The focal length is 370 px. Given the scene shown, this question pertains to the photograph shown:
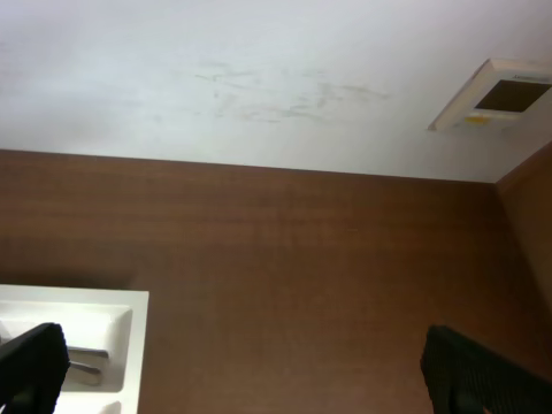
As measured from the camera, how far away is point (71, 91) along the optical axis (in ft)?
1.531

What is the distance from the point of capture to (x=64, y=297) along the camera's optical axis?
1.386 feet

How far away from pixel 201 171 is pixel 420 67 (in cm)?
35.5

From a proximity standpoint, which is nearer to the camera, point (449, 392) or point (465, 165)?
point (449, 392)

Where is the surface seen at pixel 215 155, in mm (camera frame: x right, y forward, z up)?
(-102, 616, 85)

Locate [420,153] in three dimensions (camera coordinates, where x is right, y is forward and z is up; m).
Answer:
(0.244, 0.661, 0.091)

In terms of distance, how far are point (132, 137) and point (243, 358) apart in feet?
1.182

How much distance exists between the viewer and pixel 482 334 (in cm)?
59.8

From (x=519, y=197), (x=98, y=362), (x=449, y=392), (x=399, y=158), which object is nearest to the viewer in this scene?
(x=449, y=392)

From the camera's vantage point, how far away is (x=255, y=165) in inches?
25.55

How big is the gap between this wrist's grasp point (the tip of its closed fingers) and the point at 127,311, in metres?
0.399

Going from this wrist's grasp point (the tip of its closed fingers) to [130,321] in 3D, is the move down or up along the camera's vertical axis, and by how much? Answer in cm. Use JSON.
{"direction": "down", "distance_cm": 10.3}

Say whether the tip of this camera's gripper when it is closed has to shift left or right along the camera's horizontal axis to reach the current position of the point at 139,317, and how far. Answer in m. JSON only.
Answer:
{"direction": "left", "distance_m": 0.155}

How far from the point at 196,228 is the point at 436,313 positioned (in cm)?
39.1

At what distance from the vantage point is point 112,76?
1.488 feet

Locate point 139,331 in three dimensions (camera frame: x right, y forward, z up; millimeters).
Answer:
(-162, 428, -148)

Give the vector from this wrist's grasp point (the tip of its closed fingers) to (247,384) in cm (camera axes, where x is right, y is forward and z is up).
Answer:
(-2.8, 38.1, -19.3)

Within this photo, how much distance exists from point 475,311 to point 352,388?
249 millimetres

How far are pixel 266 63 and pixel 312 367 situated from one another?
40.1 centimetres

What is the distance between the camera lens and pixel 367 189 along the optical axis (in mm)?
687

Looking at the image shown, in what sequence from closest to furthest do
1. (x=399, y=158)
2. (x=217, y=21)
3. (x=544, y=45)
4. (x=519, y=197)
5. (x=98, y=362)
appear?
1. (x=217, y=21)
2. (x=98, y=362)
3. (x=544, y=45)
4. (x=399, y=158)
5. (x=519, y=197)

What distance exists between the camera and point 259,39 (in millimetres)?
433

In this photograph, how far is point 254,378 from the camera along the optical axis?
0.481 metres

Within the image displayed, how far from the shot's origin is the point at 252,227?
1.936 feet

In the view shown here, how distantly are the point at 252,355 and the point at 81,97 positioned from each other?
1.366ft

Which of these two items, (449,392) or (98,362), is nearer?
(449,392)

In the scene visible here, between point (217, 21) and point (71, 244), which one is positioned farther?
point (71, 244)
